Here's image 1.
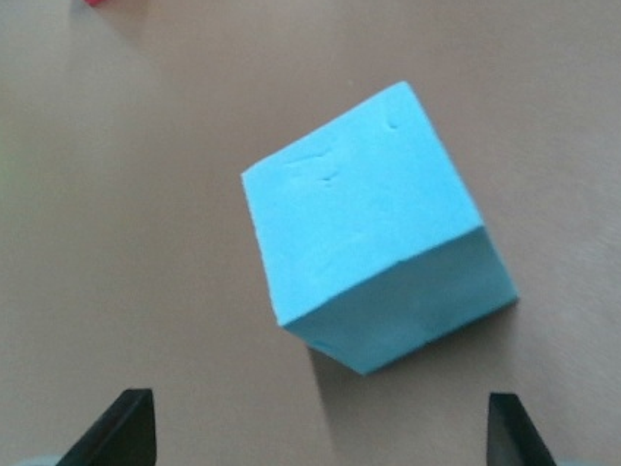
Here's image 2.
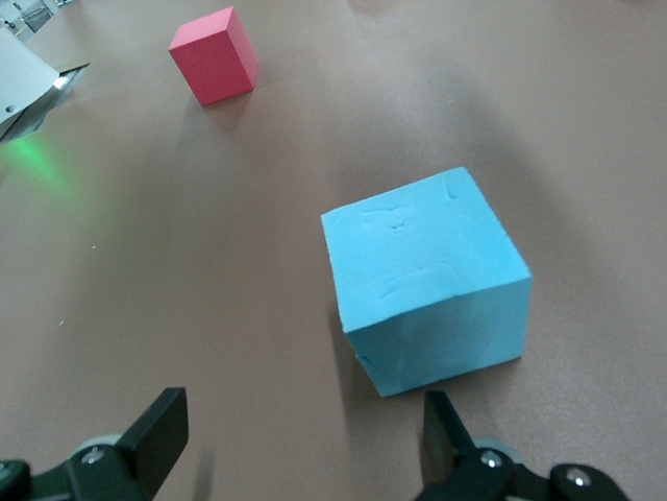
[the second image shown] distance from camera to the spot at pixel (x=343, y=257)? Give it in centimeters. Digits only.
15.4
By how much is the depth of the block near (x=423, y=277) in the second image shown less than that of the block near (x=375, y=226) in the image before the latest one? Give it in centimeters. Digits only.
2.2
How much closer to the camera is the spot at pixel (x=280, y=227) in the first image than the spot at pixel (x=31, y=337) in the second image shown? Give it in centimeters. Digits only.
8.5
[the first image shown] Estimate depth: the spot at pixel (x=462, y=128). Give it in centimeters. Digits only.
23.3
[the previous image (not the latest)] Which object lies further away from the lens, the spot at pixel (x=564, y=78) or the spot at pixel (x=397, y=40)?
spot at pixel (x=397, y=40)
